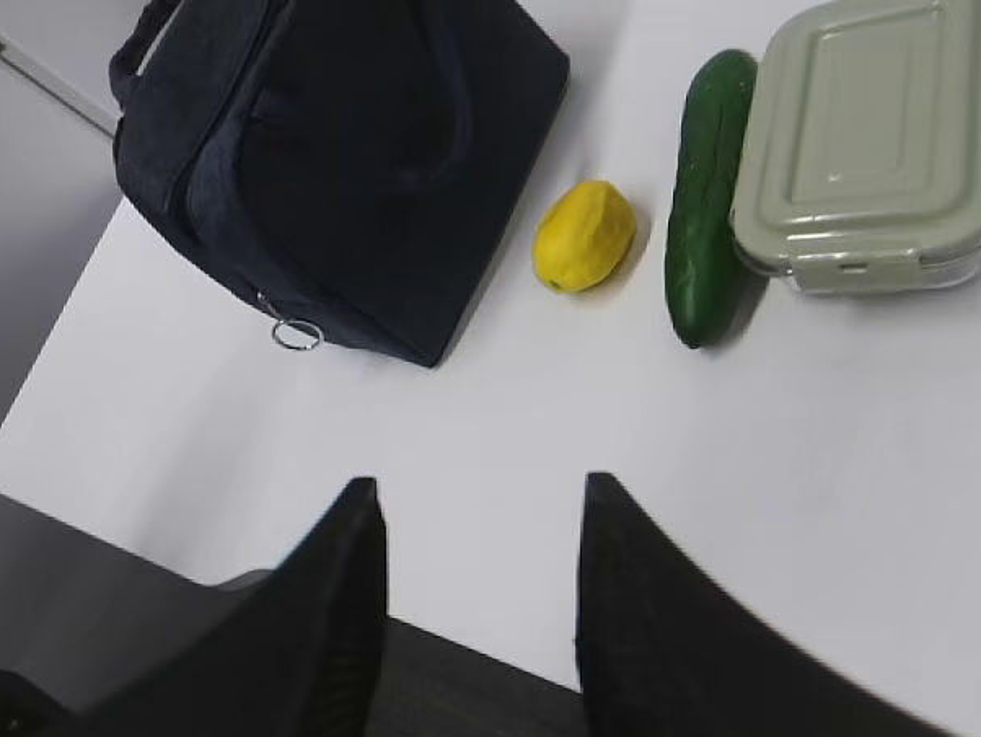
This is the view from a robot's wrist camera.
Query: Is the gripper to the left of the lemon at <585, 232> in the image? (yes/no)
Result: Yes.
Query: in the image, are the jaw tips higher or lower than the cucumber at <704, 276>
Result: Lower.
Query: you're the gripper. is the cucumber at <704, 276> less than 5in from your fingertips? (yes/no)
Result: No.
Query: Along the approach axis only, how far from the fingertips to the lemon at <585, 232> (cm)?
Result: 31.0cm.
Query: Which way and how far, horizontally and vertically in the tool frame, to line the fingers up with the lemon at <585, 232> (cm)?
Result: 6.4cm right and 3.9cm down.
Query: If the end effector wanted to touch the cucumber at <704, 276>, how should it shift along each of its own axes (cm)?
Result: 11.2cm right, 4.6cm down and 25.6cm forward.
